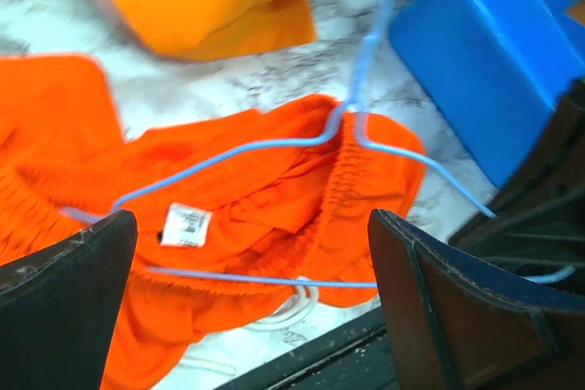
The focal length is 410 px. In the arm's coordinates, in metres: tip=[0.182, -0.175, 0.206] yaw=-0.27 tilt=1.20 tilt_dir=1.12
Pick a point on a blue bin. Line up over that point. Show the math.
Blue bin: at (493, 48)
Going straight down, the gripper lands at: (167, 253)
Gap right in the picture ≈ 0.269 m
Gap up in the picture ≈ 0.189 m
Picture right, in the arm's axes = (cos(yaw), sin(yaw)) = (cos(-0.27), sin(-0.27)) = (0.964, -0.267)
Picture up, in the arm's axes = (-sin(yaw), cos(yaw)) = (0.267, 0.964)
Move = gap right × picture right + gap up × picture up = 0.269 × (0.964, -0.267) + 0.189 × (0.267, 0.964) = (0.310, 0.110) m
New position = tip + move = (0.182, -0.175) + (0.310, 0.110) = (0.492, -0.065) m
Length of the move = √(0.310² + 0.110²) = 0.329 m
Lined up already (within 0.02 m)? 0.329 ≥ 0.02, so no
